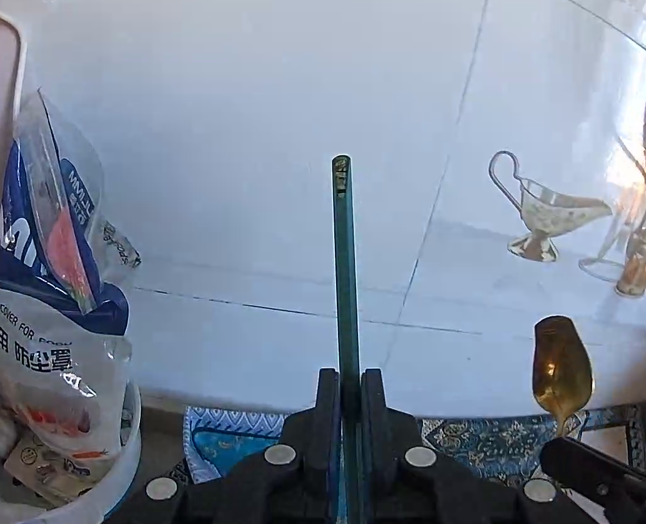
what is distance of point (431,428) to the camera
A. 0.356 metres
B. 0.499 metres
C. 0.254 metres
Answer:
A
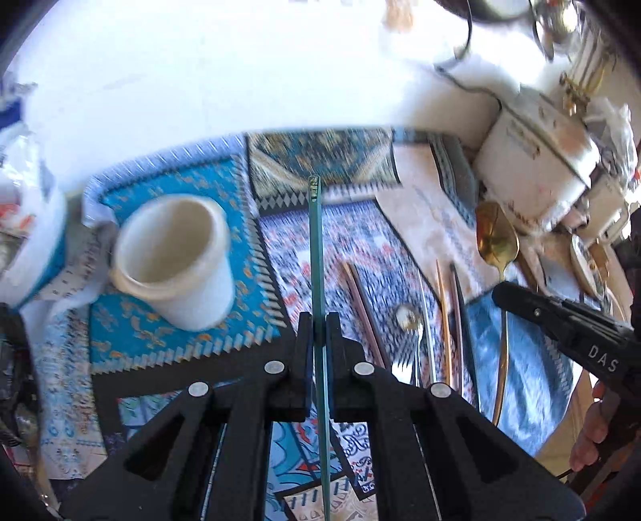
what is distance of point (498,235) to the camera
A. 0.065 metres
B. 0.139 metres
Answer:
B
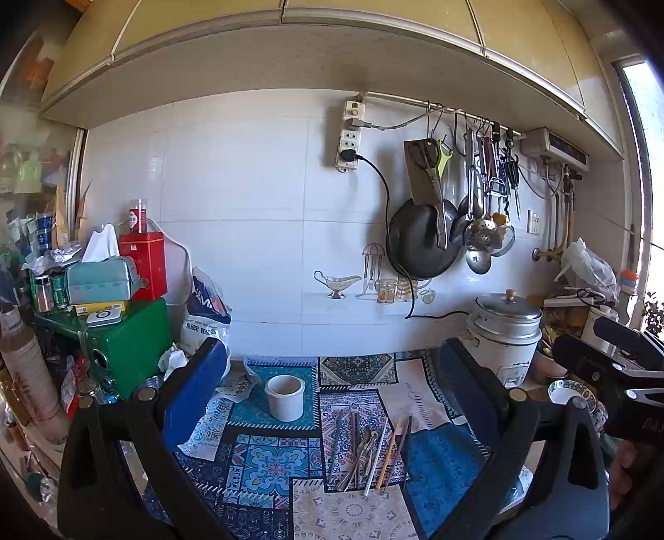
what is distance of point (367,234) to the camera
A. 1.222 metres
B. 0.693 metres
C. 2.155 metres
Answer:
B
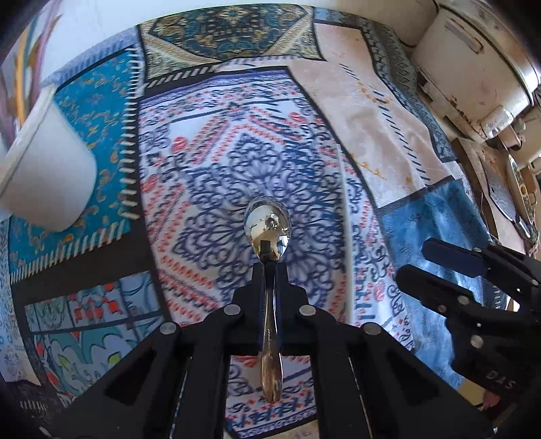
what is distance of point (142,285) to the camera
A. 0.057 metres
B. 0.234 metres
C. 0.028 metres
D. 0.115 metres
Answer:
D
